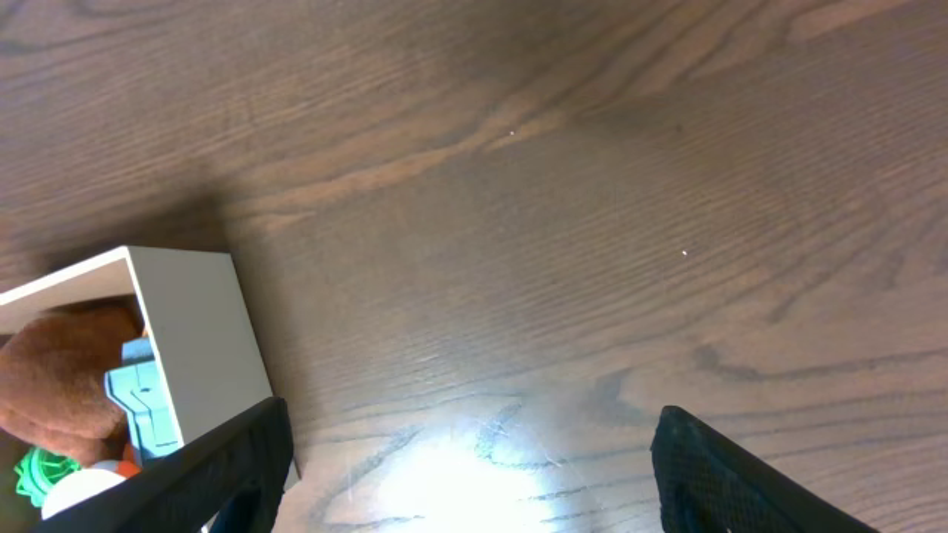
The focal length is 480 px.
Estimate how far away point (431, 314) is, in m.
0.357
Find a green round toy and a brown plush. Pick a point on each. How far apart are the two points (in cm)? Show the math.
Green round toy: pixel (45, 467), depth ~ 33.8 cm
Brown plush: pixel (61, 415), depth ~ 30.5 cm
Difference in the image plane ~ 6.1 cm
Depth difference = 33.8 - 30.5 = 3.3 cm
Distance = sqrt(difference in the image plane**2 + depth difference**2) = sqrt(6.1**2 + 3.3**2) = 6.9 cm
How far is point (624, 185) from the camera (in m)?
0.342
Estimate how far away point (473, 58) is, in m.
0.361
